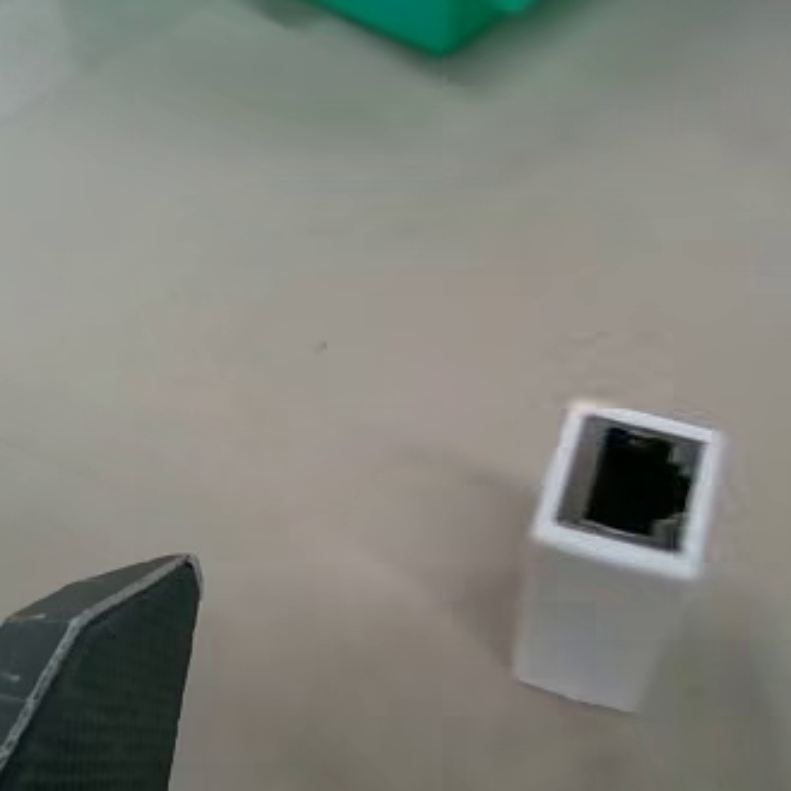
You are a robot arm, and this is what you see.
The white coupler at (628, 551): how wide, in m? about 0.017 meters
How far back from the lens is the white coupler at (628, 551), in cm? about 9.6 centimeters
